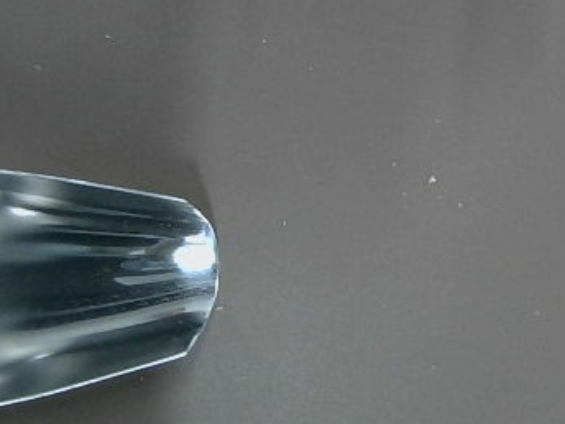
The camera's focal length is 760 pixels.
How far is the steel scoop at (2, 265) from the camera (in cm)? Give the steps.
Physical span ~ 9.7 cm
Endpoints: (2, 171), (2, 405)
Span in the image = 405 - 171 = 234 px
Depth = focal length * physical span / span in the image = 760 * 9.7 / 234 = 31.5 cm
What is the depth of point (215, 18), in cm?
34.2
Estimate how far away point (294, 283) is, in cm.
35.1
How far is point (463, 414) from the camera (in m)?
0.358
